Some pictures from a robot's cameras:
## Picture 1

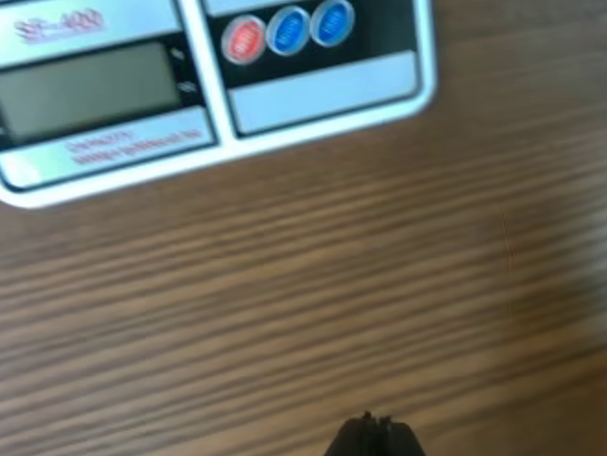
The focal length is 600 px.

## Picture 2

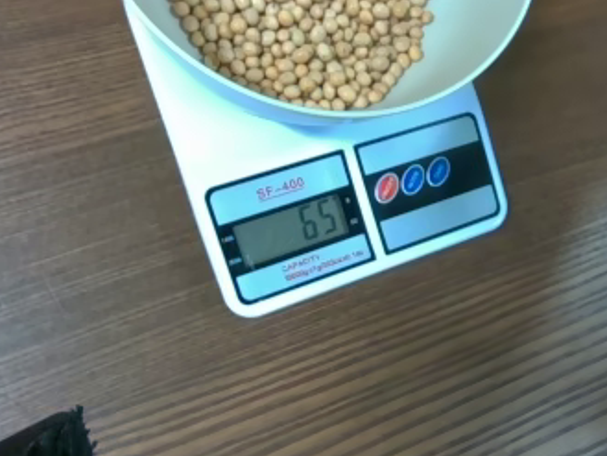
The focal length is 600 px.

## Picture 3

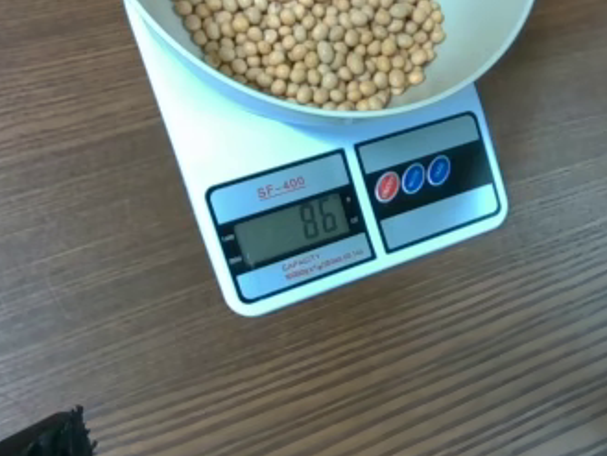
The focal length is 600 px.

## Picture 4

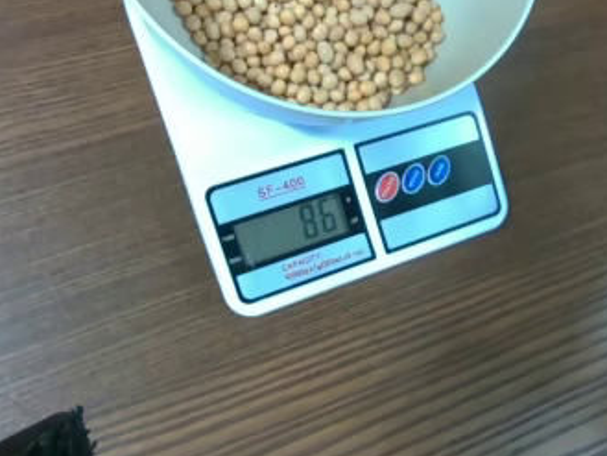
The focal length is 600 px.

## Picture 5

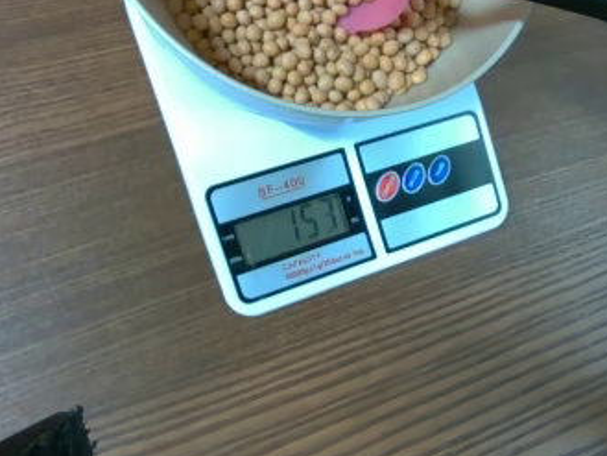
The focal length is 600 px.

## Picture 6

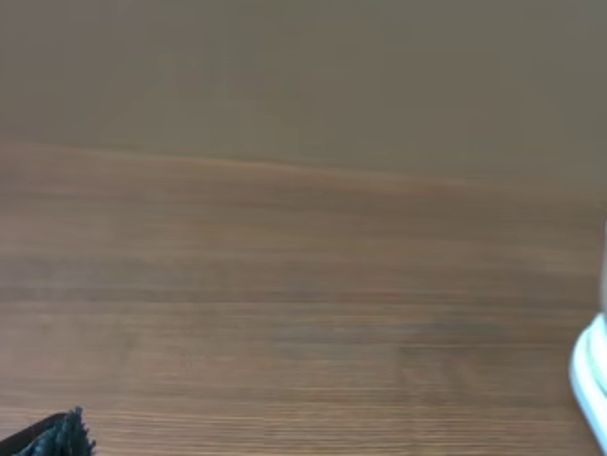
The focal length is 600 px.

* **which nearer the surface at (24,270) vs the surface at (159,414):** the surface at (159,414)
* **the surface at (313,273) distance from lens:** 45 centimetres
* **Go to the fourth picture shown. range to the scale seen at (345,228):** 29 centimetres
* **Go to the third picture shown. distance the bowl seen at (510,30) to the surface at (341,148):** 10 centimetres
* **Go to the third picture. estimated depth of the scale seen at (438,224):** 30 centimetres
